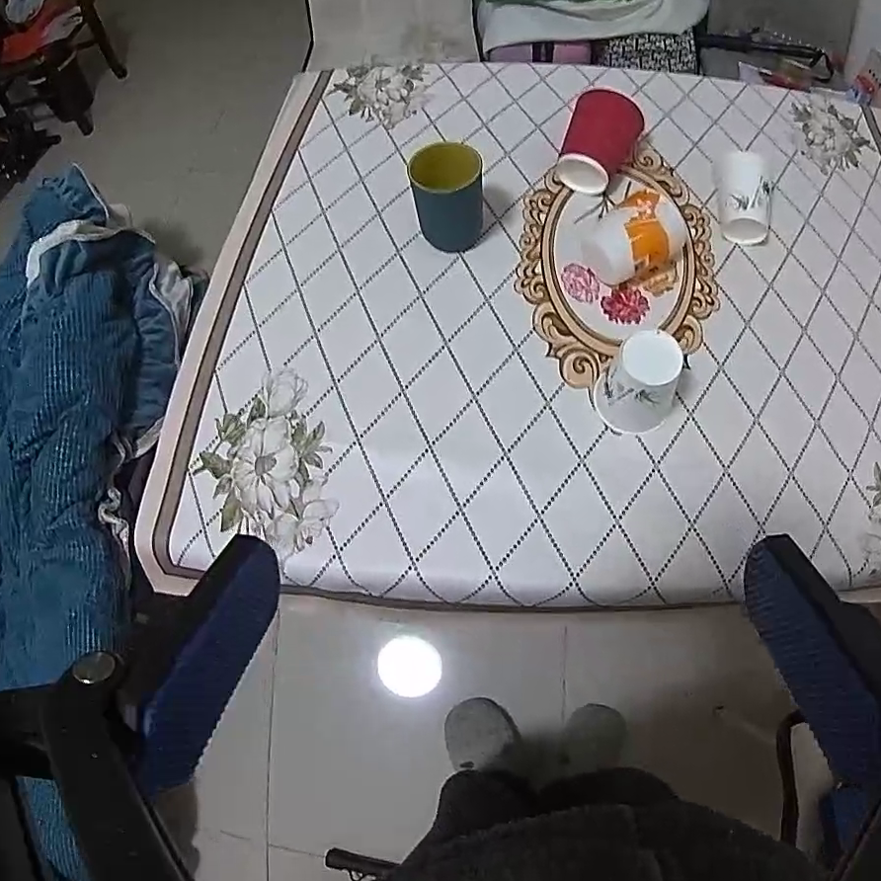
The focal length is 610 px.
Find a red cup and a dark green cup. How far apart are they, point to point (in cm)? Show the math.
Red cup: at (600, 138), depth ≈ 63.3 cm
Dark green cup: at (446, 196), depth ≈ 55.3 cm
Offset across the image ≈ 18.4 cm
Depth offset = 63.3 − 55.3 = 8.0 cm
Total distance = √(offset across the image² + depth offset²) = √(18.4² + 8.0²) = 20.1 cm
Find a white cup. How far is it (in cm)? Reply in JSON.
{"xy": [743, 196], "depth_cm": 61.1}
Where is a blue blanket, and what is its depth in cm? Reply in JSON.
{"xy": [2, 408], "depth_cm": 86.6}
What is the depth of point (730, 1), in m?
1.242
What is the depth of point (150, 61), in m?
2.047
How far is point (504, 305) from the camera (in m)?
0.610
